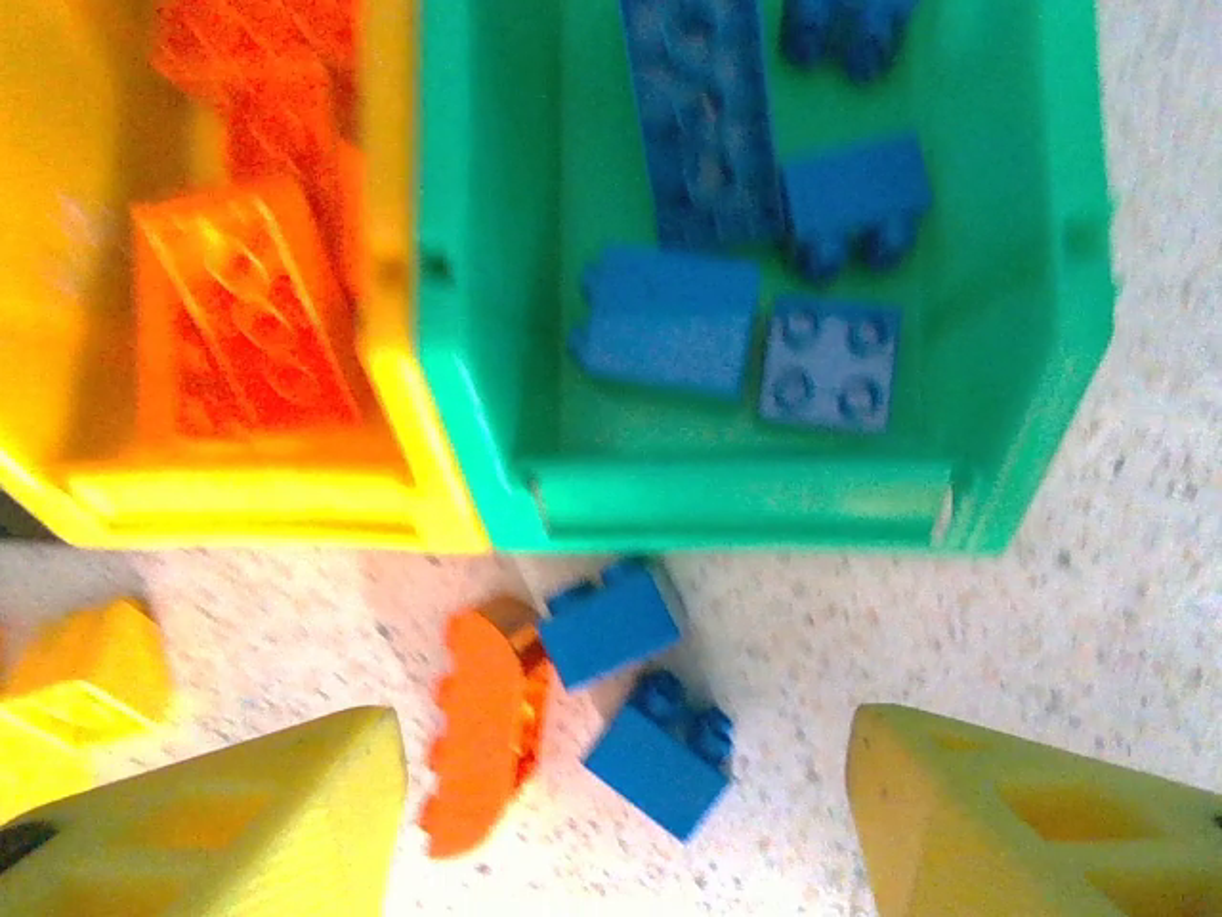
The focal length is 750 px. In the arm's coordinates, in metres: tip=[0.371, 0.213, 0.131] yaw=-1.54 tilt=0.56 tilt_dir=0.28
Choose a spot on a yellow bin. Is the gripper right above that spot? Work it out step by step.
Yellow bin: at (100, 134)
Where the gripper would land: (679, 641)
Gap right in the image ≈ -0.154 m
Gap up in the image ≈ 0.134 m
Image right, in the arm's axes = (cos(yaw), sin(yaw)) = (cos(-1.54), sin(-1.54)) = (0.031, -1.000)
Image up, in the arm's axes = (-sin(yaw), cos(yaw)) = (1.000, 0.031)
Move = gap right × image right + gap up × image up = -0.154 × (0.031, -1.000) + 0.134 × (1.000, 0.031) = (0.129, 0.158) m
New position = tip + move = (0.371, 0.213) + (0.129, 0.158) = (0.500, 0.371) m
Distance to move = √(0.129² + 0.158²) = 0.204 m
Lined up (within 0.02 m)? 0.204 ≥ 0.02, so no
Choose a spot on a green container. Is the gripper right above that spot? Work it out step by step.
Green container: at (579, 463)
Where the gripper would land: (679, 641)
Gap right in the image ≈ -0.020 m
Gap up in the image ≈ 0.041 m
Image right, in the arm's axes = (cos(yaw), sin(yaw)) = (cos(-1.54), sin(-1.54)) = (0.031, -1.000)
Image up, in the arm's axes = (-sin(yaw), cos(yaw)) = (1.000, 0.031)
Move = gap right × image right + gap up × image up = -0.020 × (0.031, -1.000) + 0.041 × (1.000, 0.031) = (0.040, 0.021) m
New position = tip + move = (0.371, 0.213) + (0.040, 0.021) = (0.411, 0.234) m
Distance to move = √(0.040² + 0.021²) = 0.045 m
Lined up (within 0.02 m)? 0.045 ≥ 0.02, so no
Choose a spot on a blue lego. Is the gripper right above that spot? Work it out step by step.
Blue lego: at (663, 753)
Where the gripper would land: (679, 641)
Gap right in the image ≈ -0.004 m
Gap up in the image ≈ -0.027 m
Image right, in the arm's axes = (cos(yaw), sin(yaw)) = (cos(-1.54), sin(-1.54)) = (0.031, -1.000)
Image up, in the arm's axes = (-sin(yaw), cos(yaw)) = (1.000, 0.031)
Move = gap right × image right + gap up × image up = -0.004 × (0.031, -1.000) + (-0.027) × (1.000, 0.031) = (-0.027, 0.003) m
New position = tip + move = (0.371, 0.213) + (-0.027, 0.003) = (0.344, 0.216) m
Distance to move = √((-0.027)² + 0.003²) = 0.027 m
Lined up (within 0.02 m)? 0.027 ≥ 0.02, so no
